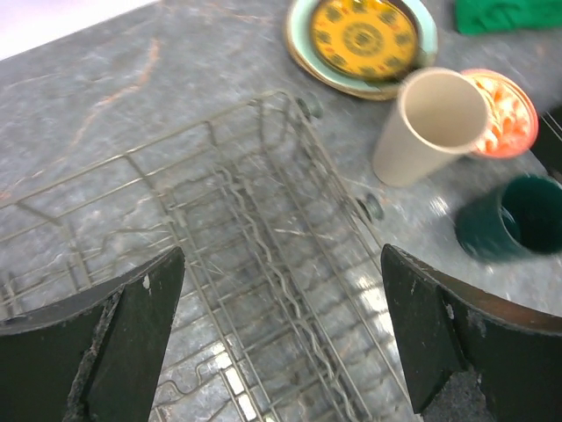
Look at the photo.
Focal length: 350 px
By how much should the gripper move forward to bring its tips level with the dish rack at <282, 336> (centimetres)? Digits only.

5.2

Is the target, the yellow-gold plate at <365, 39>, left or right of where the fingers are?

right

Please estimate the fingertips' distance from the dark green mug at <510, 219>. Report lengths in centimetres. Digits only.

38.7

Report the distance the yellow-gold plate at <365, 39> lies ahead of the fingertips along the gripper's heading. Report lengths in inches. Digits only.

15.4

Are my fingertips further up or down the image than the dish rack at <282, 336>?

up

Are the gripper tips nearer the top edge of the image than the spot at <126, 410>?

yes

